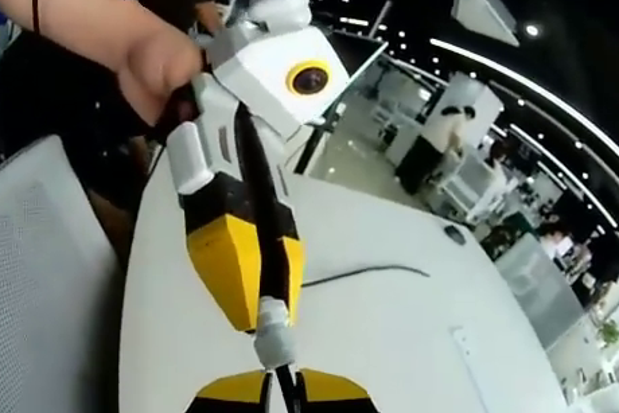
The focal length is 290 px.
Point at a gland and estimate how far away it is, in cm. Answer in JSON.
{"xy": [273, 331], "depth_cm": 11.3}
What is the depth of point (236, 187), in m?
0.125
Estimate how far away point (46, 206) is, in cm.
22.6
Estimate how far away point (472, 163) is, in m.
2.196
